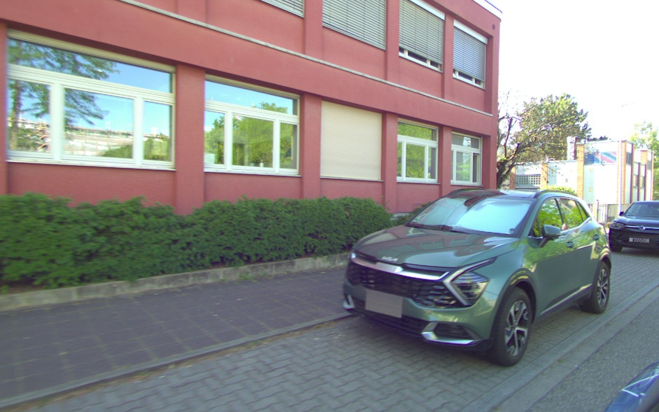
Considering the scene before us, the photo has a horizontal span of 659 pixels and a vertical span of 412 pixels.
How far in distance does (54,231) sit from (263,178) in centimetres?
445

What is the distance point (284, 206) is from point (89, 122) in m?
7.90

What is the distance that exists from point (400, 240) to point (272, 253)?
3292 mm

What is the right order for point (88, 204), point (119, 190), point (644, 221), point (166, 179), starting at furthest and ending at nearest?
point (644, 221) → point (166, 179) → point (119, 190) → point (88, 204)

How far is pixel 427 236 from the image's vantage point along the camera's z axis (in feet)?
13.0

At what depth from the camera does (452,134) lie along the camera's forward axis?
13.3 metres

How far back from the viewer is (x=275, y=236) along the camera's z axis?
670 cm

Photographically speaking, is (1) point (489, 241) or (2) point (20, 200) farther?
(2) point (20, 200)

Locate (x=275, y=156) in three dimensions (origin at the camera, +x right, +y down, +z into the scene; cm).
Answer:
(-126, -110, 890)

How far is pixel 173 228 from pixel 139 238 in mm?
553

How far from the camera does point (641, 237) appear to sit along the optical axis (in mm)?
11085

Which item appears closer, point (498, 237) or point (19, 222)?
point (498, 237)

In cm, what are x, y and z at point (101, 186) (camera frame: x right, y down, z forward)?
(-389, -32, 650)

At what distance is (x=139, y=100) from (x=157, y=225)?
2.75 metres

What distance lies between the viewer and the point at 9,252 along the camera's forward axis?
14.2ft

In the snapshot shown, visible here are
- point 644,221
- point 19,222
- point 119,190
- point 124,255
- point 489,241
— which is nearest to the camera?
point 489,241

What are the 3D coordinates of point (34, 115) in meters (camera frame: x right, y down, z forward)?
(-8.16, -2.41, 10.47)

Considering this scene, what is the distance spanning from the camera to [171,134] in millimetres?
7271

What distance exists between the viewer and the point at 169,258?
18.4 feet

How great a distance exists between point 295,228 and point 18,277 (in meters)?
3.97

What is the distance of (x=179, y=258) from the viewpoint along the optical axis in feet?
18.7

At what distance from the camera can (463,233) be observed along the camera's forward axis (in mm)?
4001

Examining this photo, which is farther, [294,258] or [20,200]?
[294,258]
